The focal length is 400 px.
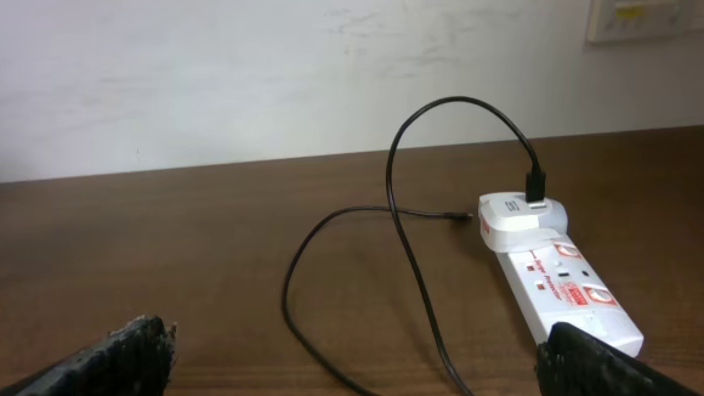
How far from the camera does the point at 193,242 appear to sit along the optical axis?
455 millimetres

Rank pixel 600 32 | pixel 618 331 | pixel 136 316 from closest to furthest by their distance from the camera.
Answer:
pixel 618 331 → pixel 136 316 → pixel 600 32

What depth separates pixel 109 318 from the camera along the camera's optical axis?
1.174ft

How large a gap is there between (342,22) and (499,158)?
294 mm

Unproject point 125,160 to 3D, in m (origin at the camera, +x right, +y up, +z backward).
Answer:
(-0.367, 0.060, -0.641)

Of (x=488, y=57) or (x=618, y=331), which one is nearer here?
(x=618, y=331)

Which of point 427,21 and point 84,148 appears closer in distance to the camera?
point 427,21

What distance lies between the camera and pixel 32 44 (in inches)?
21.78

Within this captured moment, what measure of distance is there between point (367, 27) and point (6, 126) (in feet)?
1.880

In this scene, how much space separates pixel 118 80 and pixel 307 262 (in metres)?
0.420

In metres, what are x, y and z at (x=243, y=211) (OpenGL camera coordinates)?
(-0.138, -0.018, -0.503)

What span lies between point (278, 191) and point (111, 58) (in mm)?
309

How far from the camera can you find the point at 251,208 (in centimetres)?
51.1

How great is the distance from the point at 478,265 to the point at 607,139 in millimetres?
385

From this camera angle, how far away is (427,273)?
0.369 m

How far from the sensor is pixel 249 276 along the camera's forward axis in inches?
15.36

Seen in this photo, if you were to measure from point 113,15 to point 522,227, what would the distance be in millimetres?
580

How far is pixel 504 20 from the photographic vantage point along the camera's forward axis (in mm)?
537

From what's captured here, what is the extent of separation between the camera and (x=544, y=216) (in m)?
0.338

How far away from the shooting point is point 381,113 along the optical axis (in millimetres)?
604

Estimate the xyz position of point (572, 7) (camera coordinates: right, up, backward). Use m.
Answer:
(0.302, 0.261, -0.528)

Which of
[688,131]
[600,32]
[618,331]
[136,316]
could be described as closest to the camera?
[618,331]

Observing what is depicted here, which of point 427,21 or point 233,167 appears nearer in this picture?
point 427,21
